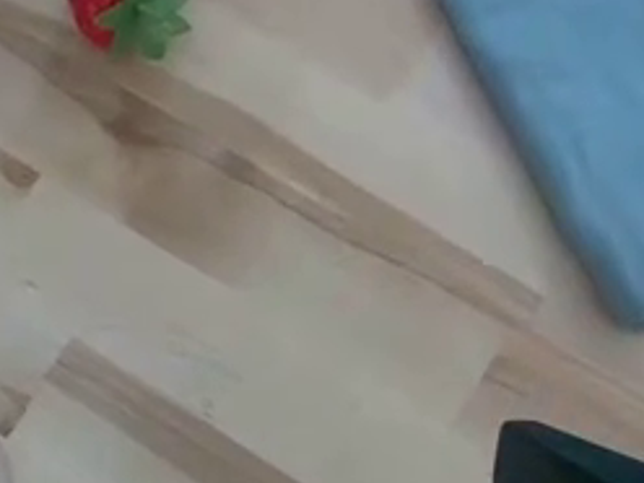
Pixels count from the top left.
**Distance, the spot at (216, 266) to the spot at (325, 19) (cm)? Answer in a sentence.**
The vector from the spot at (216, 266) to the spot at (325, 19) has a length of 10.2 centimetres.

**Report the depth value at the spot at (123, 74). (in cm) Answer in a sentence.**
Judging by eye, the spot at (123, 74) is 31.6 centimetres from the camera.

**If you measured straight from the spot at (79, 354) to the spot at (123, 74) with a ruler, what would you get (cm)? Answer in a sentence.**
Between the spot at (79, 354) and the spot at (123, 74), the distance is 10.7 centimetres.

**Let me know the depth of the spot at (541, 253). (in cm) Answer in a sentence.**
From the viewpoint of this photo, the spot at (541, 253) is 32.0 centimetres away.

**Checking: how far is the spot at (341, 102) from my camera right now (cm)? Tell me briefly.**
The spot at (341, 102) is at a depth of 32.4 centimetres.

